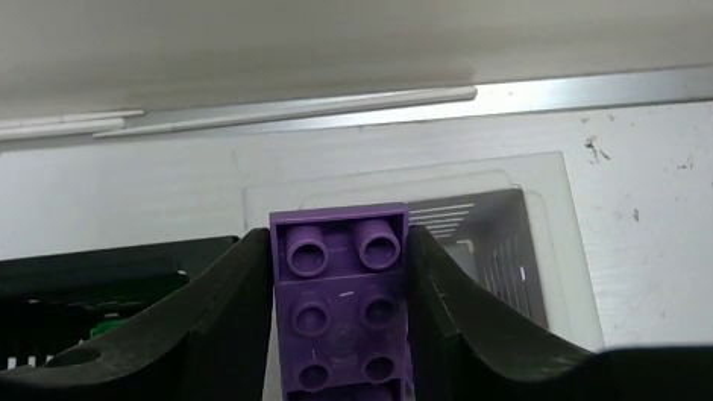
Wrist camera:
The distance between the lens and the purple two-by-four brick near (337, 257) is 13.7cm.
